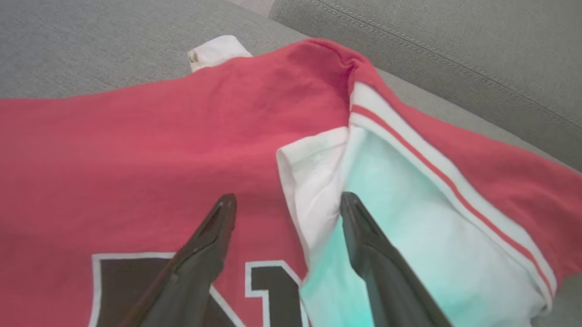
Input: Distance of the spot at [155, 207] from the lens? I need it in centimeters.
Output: 10.0 cm
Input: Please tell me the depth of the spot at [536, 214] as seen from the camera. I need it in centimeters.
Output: 13.0 cm
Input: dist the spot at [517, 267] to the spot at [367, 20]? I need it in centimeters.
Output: 31.2 cm
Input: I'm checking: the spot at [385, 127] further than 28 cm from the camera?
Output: No
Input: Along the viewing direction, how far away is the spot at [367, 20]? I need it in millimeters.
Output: 332 mm
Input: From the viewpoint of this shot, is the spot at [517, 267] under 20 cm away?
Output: Yes
